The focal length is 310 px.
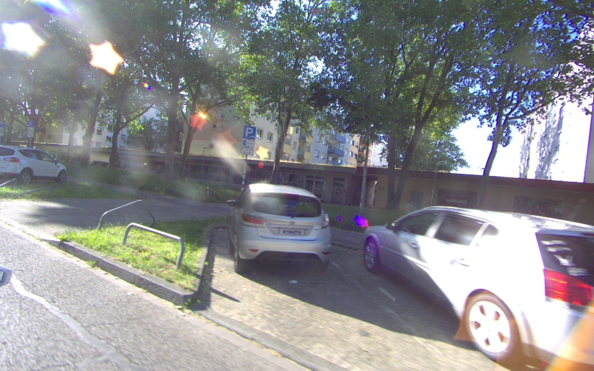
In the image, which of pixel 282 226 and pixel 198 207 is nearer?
pixel 282 226

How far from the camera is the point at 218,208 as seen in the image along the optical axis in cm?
1287

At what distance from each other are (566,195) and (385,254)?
25.0 metres

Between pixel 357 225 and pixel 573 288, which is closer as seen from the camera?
pixel 573 288

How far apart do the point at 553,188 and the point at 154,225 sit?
83.5ft

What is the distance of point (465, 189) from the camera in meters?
25.8

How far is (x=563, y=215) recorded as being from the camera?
2257 cm

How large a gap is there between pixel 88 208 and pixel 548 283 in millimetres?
10876

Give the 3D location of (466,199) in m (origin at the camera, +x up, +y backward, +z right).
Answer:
(-0.48, -25.67, 14.12)

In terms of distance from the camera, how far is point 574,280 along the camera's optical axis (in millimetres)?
2649

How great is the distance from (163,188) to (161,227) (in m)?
10.5

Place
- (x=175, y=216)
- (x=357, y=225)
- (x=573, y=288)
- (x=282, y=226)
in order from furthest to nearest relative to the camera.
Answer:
1. (x=357, y=225)
2. (x=175, y=216)
3. (x=282, y=226)
4. (x=573, y=288)

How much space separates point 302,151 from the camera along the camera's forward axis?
2012 inches

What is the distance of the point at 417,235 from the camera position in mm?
4664

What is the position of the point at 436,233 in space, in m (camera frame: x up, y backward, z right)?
(-0.54, -4.28, 1.93)

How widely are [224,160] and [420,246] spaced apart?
1342 inches

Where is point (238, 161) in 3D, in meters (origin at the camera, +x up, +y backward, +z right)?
(3.56, -35.45, -6.98)

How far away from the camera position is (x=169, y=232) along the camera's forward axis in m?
6.86

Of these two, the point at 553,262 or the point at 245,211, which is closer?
the point at 553,262

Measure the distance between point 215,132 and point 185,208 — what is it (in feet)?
109

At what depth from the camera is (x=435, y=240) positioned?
13.9 ft

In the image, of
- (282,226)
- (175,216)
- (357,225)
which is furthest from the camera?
(357,225)

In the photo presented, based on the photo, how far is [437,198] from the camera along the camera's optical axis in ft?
87.7
